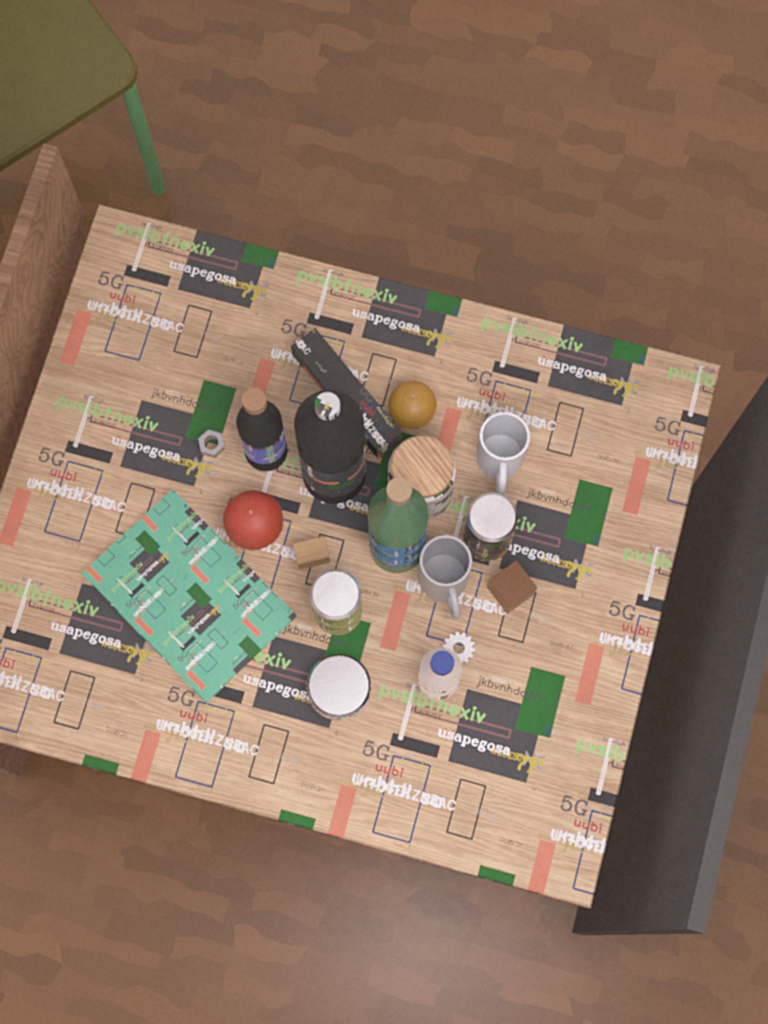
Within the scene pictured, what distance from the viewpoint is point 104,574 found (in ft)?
7.53

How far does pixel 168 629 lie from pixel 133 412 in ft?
1.03

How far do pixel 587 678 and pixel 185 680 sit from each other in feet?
1.76

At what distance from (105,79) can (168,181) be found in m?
0.46

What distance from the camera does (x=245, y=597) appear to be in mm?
2288

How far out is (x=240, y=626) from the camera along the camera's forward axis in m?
2.28

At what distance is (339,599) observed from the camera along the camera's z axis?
2174mm

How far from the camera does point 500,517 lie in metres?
2.20

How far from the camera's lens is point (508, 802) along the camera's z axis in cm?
223.2

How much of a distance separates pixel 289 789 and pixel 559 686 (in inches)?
15.08

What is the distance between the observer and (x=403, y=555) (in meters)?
2.20

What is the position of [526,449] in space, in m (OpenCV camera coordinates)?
(0.189, -0.083, 2.260)

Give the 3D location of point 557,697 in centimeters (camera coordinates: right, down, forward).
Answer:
(23.1, 24.7, 226.6)

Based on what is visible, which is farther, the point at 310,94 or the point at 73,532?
the point at 310,94

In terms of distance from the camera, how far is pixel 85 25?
9.547 feet

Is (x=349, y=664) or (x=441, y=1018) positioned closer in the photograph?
(x=349, y=664)

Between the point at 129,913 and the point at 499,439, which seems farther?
the point at 129,913

